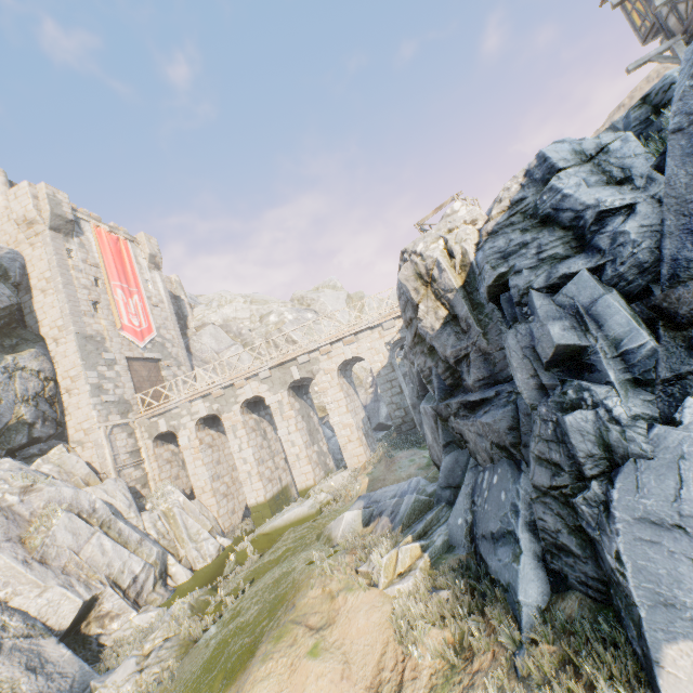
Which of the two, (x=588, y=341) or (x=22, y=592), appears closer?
(x=588, y=341)

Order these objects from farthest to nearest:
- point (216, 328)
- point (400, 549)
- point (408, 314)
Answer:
point (216, 328), point (408, 314), point (400, 549)

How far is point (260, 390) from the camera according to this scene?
1930 centimetres

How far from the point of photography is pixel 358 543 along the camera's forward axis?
9156mm

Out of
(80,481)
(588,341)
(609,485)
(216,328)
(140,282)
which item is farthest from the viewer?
(216,328)

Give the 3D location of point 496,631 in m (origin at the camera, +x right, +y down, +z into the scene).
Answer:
(2.32, 4.41, 5.36)

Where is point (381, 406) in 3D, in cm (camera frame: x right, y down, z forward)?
(309, 528, 3042)

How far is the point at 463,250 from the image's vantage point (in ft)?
26.8

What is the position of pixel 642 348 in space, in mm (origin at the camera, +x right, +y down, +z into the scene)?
(4120, 23, 4820)

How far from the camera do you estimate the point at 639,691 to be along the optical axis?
367 cm

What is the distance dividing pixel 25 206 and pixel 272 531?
894 inches

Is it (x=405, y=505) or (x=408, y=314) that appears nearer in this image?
(x=405, y=505)

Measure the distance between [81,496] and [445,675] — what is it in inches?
618

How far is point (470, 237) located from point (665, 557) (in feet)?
21.8

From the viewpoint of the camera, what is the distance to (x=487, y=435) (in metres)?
7.86

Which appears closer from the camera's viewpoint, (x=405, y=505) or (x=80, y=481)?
(x=405, y=505)

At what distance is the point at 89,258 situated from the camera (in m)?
22.2

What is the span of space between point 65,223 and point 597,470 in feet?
90.9

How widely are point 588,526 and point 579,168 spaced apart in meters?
6.20

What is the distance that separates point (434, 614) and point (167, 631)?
808cm

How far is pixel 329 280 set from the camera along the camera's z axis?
45906 mm

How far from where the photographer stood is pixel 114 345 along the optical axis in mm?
21422

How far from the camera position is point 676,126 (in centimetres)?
482
